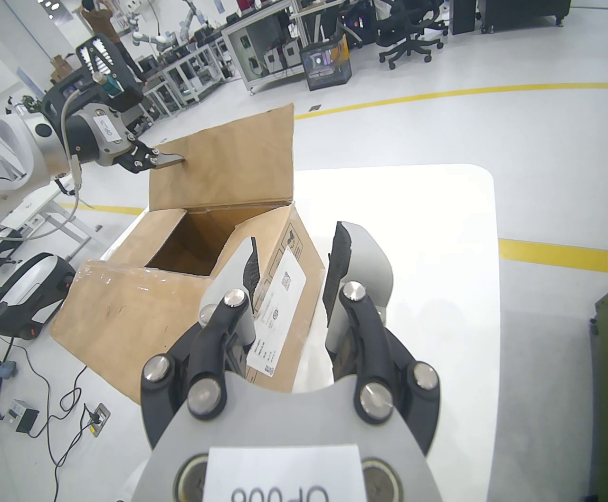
what depth is the box near (292,317) at
Measure in m.
0.28 meters.

Tell me the distance between the spot at (98,240) and the box near (292,317). Measure in m.
2.53 meters.

Quick one: depth of the spot at (284,359) (m)?
0.27 meters.

Let me check the distance from the spot at (277,21) to the spot at (484,358). Measure in m.
4.31 meters.

